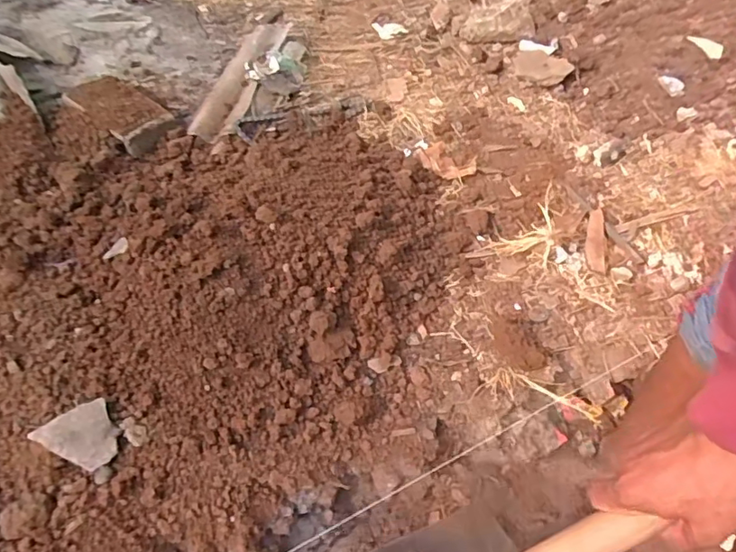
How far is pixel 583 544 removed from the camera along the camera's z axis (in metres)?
0.43

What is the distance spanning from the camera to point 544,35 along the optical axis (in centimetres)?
113.6

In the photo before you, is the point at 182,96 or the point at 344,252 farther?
the point at 182,96

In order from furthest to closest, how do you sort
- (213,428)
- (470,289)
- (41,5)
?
(41,5), (470,289), (213,428)

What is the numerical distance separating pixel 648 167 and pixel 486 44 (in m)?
0.44

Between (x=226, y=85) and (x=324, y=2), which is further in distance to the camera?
(x=324, y=2)

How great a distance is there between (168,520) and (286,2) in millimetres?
1149

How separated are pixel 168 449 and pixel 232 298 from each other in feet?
0.63

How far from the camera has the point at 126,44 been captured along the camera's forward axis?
1145 millimetres

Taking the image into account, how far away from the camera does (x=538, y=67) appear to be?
108.6 cm

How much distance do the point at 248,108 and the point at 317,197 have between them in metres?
0.29

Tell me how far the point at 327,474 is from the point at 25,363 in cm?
39.5

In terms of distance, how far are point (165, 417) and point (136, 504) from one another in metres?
0.10

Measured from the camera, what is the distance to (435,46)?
1.17 m

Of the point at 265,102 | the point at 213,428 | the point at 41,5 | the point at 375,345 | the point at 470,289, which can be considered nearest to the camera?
the point at 213,428

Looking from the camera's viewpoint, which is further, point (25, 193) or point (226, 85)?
point (226, 85)

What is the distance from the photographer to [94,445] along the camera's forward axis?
60.6 centimetres

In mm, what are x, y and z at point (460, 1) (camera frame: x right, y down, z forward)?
(219, -650, 1266)

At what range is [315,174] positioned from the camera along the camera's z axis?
85.3cm

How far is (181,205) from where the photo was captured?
2.503 ft

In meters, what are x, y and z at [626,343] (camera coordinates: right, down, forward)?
(0.373, 0.097, 0.772)

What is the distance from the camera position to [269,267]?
0.71 m

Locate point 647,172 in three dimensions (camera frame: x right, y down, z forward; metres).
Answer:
(0.500, -0.185, 0.958)
